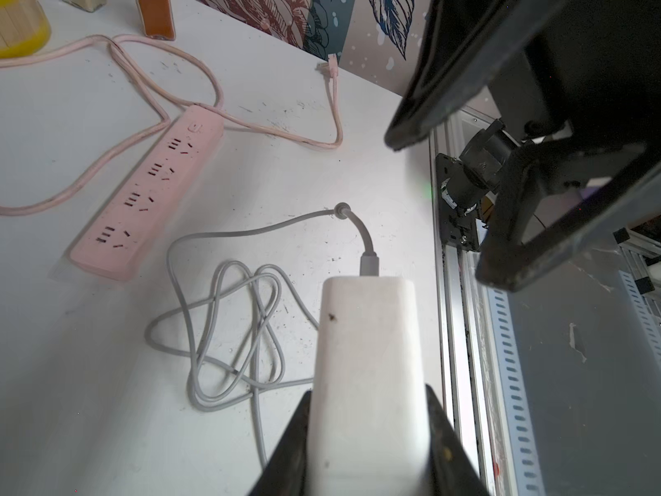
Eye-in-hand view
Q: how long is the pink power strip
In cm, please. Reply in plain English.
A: The longest measurement of the pink power strip is around 22.8 cm.
